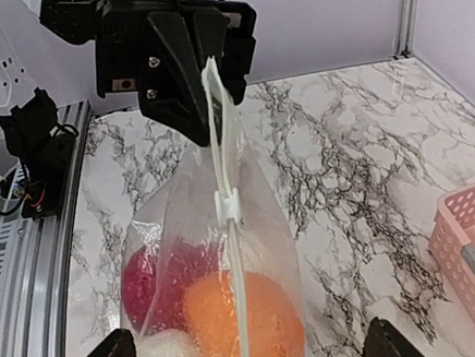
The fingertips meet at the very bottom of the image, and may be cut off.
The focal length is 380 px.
Tell me how far into the scene the bag at x=190, y=337 sits, measured from the camera. A rough figure will do.
0.17 m
Left/right offset of the bag at x=190, y=337 with respect to the end effector? A rough figure will do.
0.03 m to the left
